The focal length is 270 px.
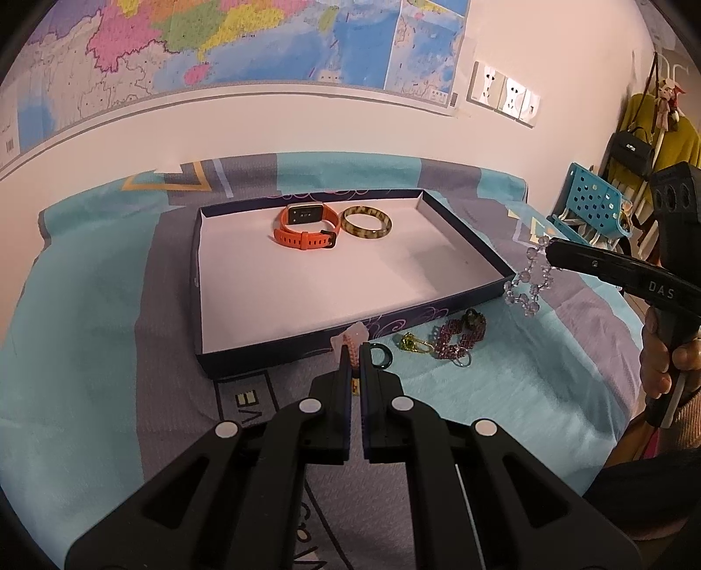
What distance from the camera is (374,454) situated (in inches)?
2.61

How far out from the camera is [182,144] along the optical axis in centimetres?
28.8

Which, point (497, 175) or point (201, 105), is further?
point (497, 175)

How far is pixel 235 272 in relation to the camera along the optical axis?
0.23 metres

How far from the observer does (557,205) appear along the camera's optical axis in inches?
29.57

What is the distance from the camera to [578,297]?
0.968ft

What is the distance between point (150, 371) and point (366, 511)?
17.3cm

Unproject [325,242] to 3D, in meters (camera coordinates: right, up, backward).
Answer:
(-0.027, 0.041, -0.270)

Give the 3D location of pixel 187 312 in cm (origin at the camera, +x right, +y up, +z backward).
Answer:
(-13.5, -2.4, -19.0)

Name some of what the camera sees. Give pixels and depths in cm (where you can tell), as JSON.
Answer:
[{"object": "orange watch", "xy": [307, 230]}, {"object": "clear crystal bead bracelet", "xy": [528, 283]}, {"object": "shallow dark-blue box", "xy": [460, 228], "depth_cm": 31.5}, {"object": "dark green ring", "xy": [381, 354]}, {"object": "mottled amber bangle", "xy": [367, 222]}, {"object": "blue perforated basket", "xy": [592, 201]}]

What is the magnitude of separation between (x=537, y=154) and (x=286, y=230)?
2.331 feet

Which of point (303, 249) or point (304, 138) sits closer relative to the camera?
point (303, 249)

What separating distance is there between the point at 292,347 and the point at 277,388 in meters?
0.03

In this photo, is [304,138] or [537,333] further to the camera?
[304,138]

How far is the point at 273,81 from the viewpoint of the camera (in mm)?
281

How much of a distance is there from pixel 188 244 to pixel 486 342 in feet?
1.02

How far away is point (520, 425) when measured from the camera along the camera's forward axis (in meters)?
0.16

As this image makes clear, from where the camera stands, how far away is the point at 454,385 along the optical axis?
185mm
